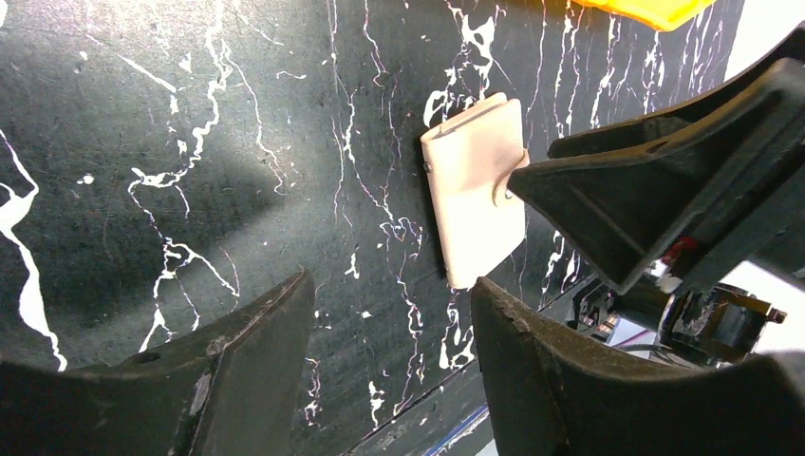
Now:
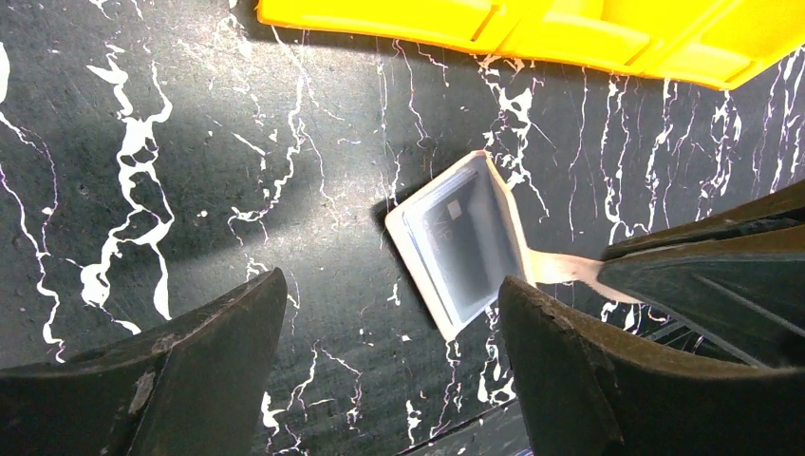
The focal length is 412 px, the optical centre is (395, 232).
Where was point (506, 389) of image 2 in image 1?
[465, 352]
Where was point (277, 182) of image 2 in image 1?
[197, 132]
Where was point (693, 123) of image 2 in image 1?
[630, 67]
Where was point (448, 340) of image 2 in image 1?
[410, 310]
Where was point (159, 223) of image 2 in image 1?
[13, 197]
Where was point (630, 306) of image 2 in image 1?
[572, 252]
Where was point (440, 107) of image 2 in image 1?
[399, 35]
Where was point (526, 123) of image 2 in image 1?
[488, 60]
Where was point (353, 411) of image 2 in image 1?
[312, 405]
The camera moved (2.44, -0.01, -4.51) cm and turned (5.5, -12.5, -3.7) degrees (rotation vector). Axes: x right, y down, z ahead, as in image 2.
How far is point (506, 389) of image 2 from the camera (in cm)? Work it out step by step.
In image 1: (465, 352)
Lens distortion: small
With the camera's turn undone = (465, 352) rotated by (-5.5, 12.5, 3.7) degrees = (557, 414)
Parallax in x = 557 − 506 = 51 px
Pixels from centre = 557 − 395 = 162 px
Depth = (focal length × move right − pixels from centre × move ahead) / parallax = (412 × 2.44 − 162 × (-4.51)) / 51 = (1005.28 − (-730.62)) / 51 = 1735.9 / 51 = 34.0 cm
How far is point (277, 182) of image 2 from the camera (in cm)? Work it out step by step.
In image 1: (197, 132)
Lens distortion: small
With the camera's turn undone = (197, 132) rotated by (-5.5, 12.5, 3.7) degrees = (306, 170)
Parallax in x = 306 − 277 = 29 px
Pixels from centre = 306 − 395 = -89 px
Depth = (focal length × move right − pixels from centre × move ahead) / parallax = (412 × 2.44 − (-89) × (-4.51)) / 29 = (1005.28 − 401.39) / 29 = 603.89 / 29 = 20.8 cm
